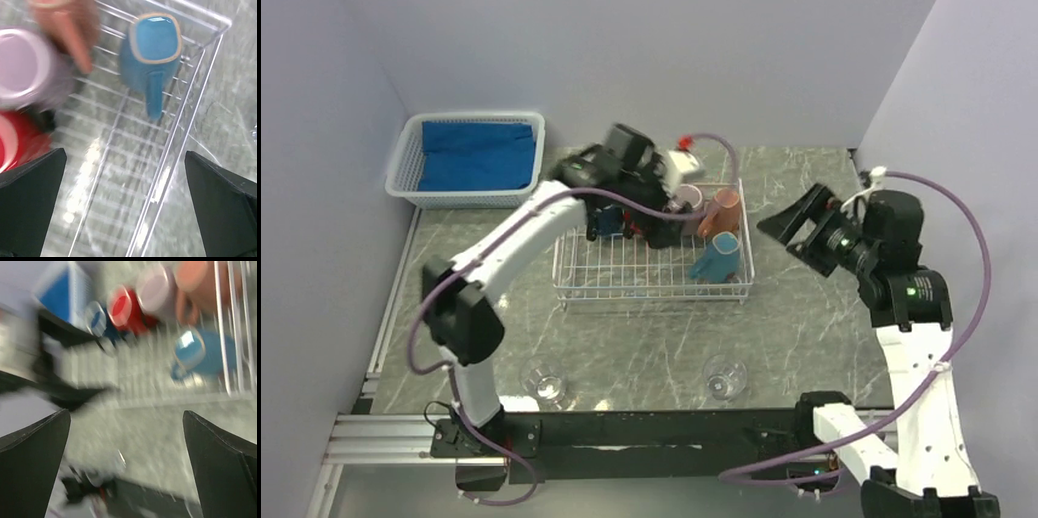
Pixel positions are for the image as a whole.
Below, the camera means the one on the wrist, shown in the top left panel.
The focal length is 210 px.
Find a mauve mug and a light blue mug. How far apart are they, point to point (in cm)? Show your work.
Mauve mug: at (11, 72), depth: about 21.5 cm
Light blue mug: at (152, 51), depth: about 20.4 cm
Gap in the image plane: about 14.6 cm
Depth gap = 21.5 - 20.4 = 1.1 cm
Distance = sqrt(gap in the image plane^2 + depth gap^2) = sqrt(14.6^2 + 1.1^2) = 14.6 cm
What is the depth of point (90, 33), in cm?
25.9
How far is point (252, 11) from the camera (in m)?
0.358
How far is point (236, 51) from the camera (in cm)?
35.9
